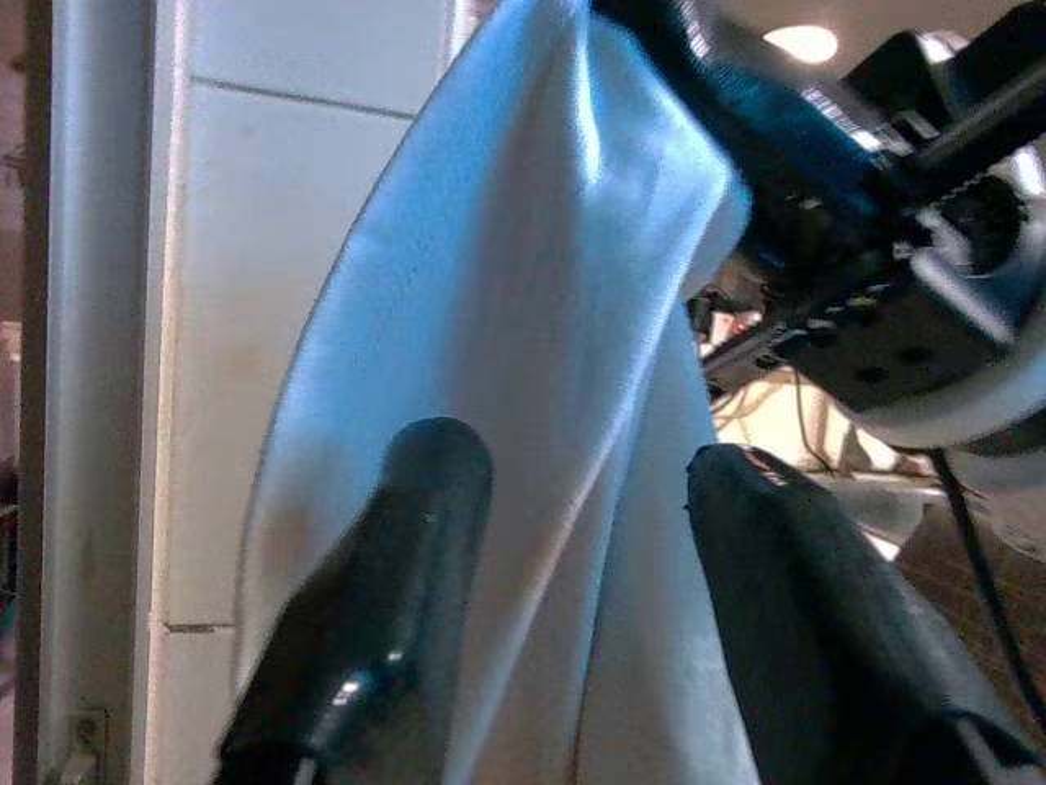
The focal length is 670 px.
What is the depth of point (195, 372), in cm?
38.3
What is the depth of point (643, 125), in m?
0.12
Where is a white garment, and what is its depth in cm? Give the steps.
Pixel: (531, 237)
Opposite edges: (283, 392), (705, 392)
Apparent span = 705 − 283 = 422 px
Physical span ≈ 8.2 cm
Depth = focal length × physical span ÷ apparent span = 670 × 8.2 ÷ 422 = 13.0 cm
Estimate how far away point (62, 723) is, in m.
0.39
